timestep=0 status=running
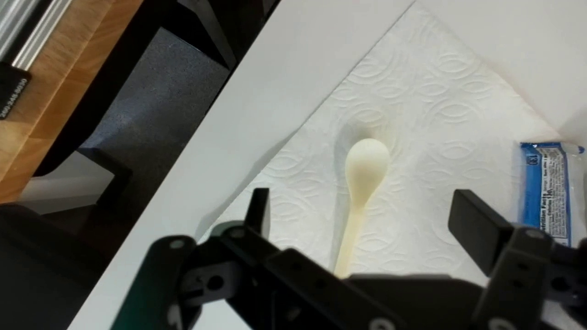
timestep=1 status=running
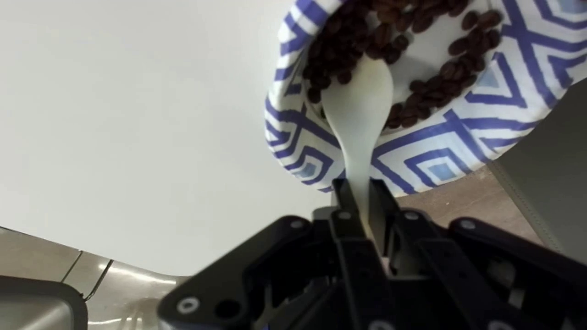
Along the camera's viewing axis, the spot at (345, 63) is 17 cm out.
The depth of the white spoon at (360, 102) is 18 cm.
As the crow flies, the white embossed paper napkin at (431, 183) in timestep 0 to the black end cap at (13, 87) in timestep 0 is 32 cm.
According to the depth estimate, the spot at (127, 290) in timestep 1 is 226 cm from the camera.
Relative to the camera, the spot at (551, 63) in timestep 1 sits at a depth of 16 cm.
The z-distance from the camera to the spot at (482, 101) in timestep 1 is 19 cm.
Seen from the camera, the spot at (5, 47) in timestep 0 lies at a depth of 22 cm.
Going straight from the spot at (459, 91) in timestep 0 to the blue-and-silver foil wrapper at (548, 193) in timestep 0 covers 11 cm.
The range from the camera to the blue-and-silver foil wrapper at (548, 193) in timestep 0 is 28 cm.
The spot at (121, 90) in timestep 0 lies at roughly 102 cm from the camera.
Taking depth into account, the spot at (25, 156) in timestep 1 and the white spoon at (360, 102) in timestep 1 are 20 cm apart.
